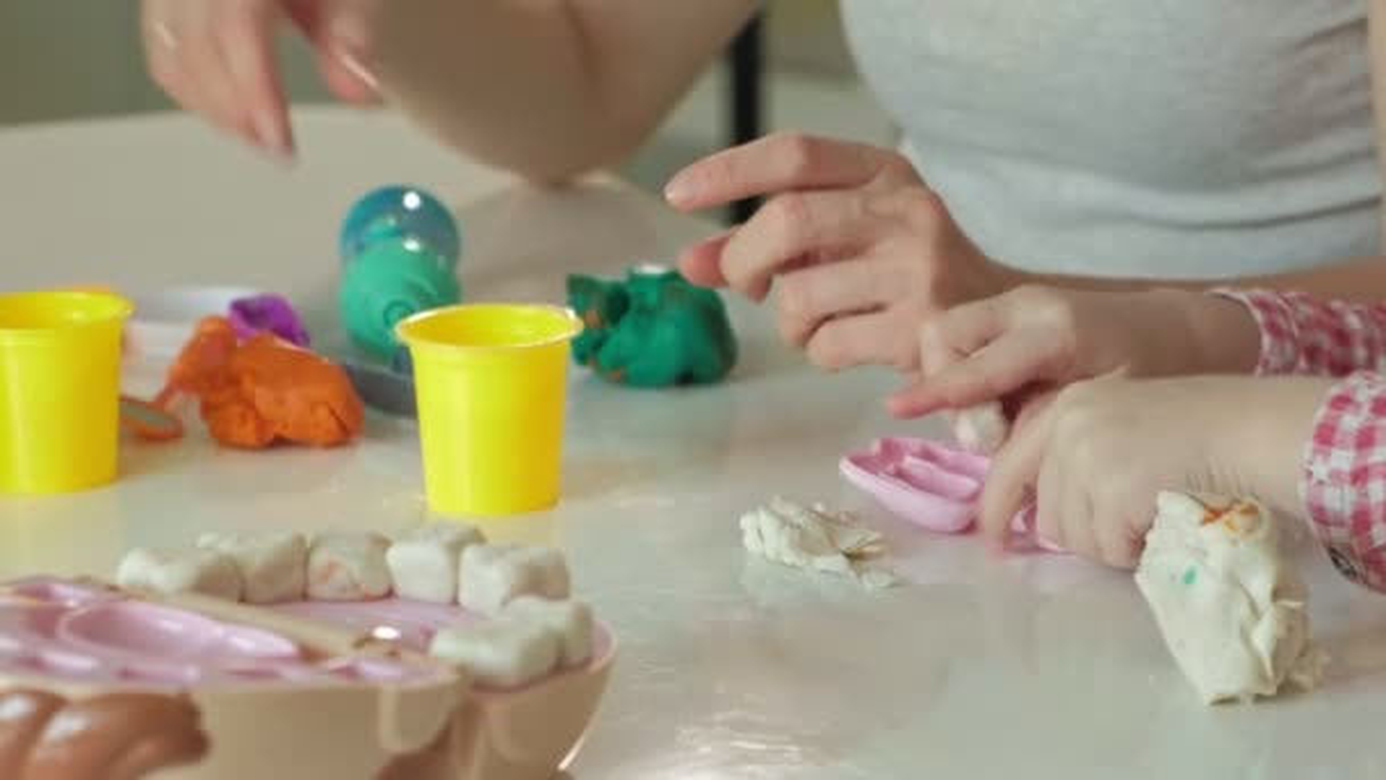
Which is at less depth: the white dough lump at column 1227, row 598 or the pink silicone mold at column 928, row 484?

the white dough lump

Roughly how long would you say the yellow plastic cup at column 491, row 404 is (millimetres)?

75 mm

What would you say the width of the white dough lump at column 1227, row 598 is (millimetres)?

44 mm

